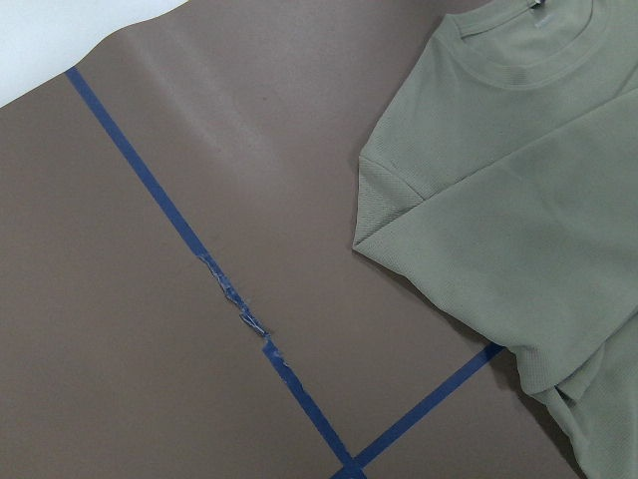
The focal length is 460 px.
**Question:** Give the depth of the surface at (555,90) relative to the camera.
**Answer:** 17.0 inches.

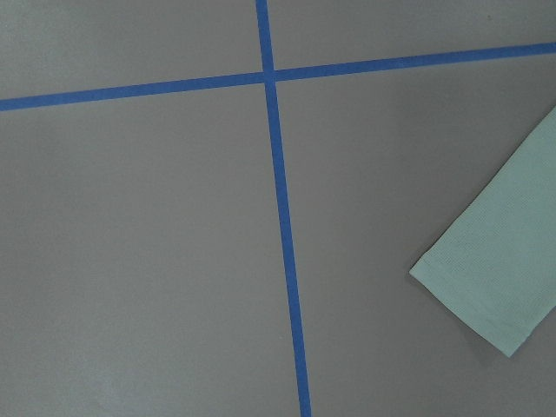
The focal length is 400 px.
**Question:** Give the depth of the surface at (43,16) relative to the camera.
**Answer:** 14.3 inches.

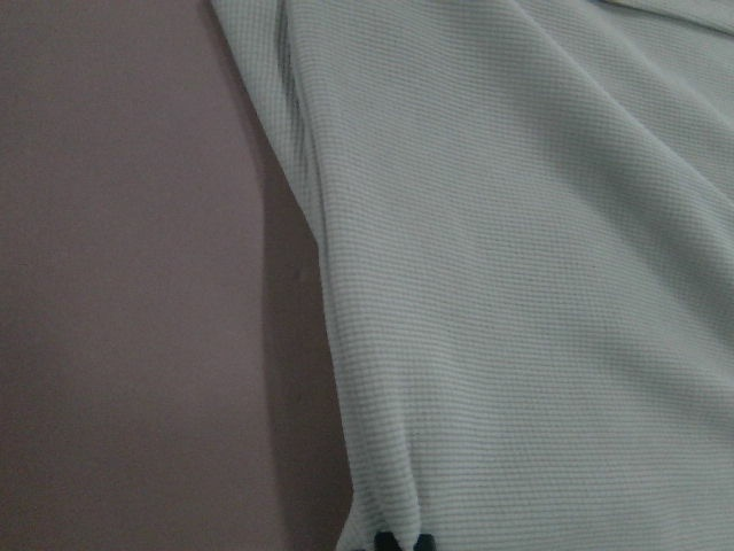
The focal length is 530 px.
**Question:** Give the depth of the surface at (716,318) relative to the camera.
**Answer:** 9.0 inches.

